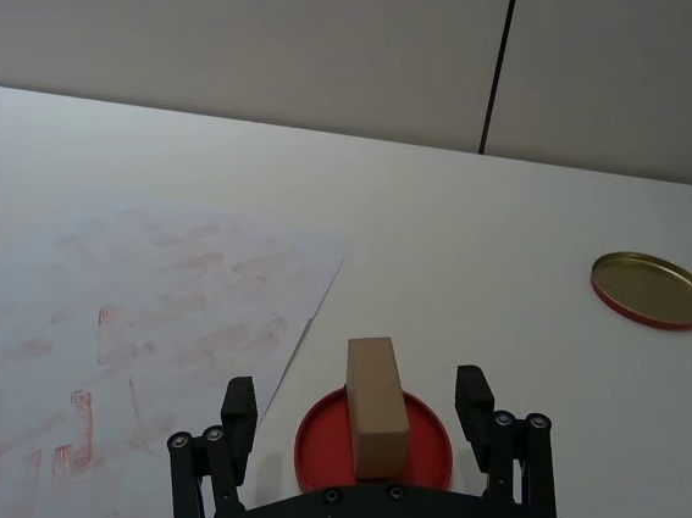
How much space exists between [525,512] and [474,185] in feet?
0.961

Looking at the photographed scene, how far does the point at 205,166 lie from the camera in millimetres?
387

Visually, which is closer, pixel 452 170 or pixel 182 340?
pixel 182 340

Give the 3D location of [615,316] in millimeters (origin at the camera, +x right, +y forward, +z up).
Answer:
(148, 262, -31)

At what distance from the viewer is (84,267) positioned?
28.9 centimetres

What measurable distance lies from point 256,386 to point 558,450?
0.447 feet

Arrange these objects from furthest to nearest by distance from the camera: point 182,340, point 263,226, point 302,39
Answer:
point 302,39 > point 263,226 > point 182,340

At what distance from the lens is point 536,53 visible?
0.363 metres

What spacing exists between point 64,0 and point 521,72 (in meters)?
0.413

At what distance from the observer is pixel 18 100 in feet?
1.582

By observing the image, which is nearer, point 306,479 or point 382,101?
point 306,479

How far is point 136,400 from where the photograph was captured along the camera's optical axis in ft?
0.721

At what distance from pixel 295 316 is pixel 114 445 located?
105 mm

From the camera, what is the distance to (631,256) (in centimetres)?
29.0

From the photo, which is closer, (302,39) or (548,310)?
(548,310)

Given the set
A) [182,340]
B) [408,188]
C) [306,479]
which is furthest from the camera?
[408,188]

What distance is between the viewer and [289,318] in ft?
0.854

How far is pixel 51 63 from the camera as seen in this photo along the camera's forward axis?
48.2 centimetres

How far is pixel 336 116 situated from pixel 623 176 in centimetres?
24.5

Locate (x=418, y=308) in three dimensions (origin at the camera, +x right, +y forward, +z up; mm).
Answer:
(40, 267, -28)

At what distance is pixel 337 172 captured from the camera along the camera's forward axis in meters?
0.382

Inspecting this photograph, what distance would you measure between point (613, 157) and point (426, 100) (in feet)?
0.523

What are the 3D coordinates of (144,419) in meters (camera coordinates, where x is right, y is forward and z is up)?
(-0.090, 0.212, -0.072)
